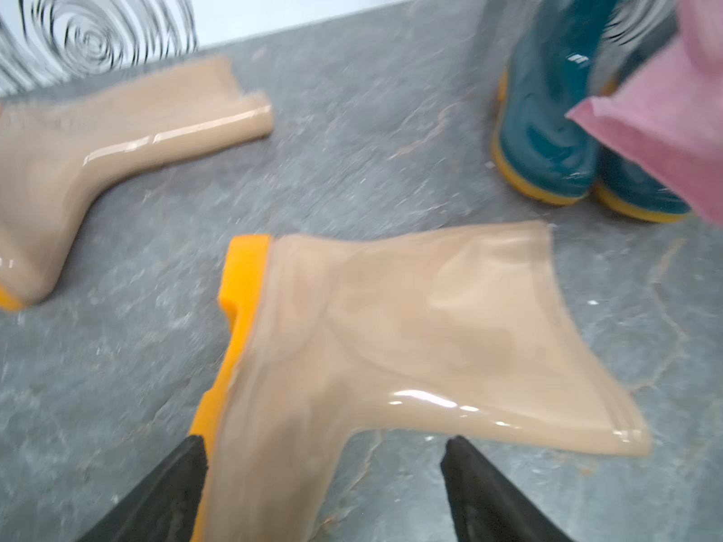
Q: Suppose a grasp at the current spot misses the beige rubber boot at <8, 193>. Seen from the camera, which side of the empty grasp is the beige rubber boot at <8, 193> on, right or left?
[1] left
[2] right
A: 1
Q: To pan the camera from the beige rubber boot at <8, 193> toward the teal boot at <544, 151>, which way should it turn, right or left?
[1] right
[2] left
A: 1
